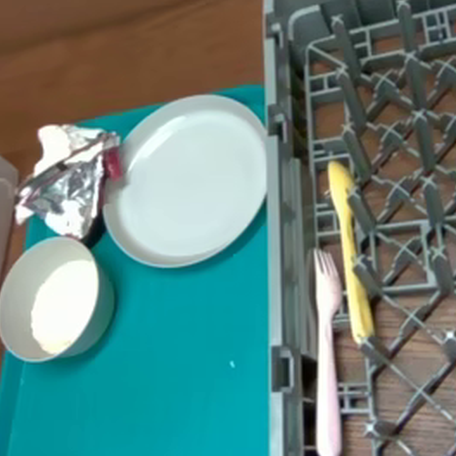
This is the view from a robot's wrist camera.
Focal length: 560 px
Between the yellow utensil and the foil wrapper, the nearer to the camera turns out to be the yellow utensil.
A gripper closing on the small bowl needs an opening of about 4.4 inches.
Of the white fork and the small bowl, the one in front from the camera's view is the white fork.
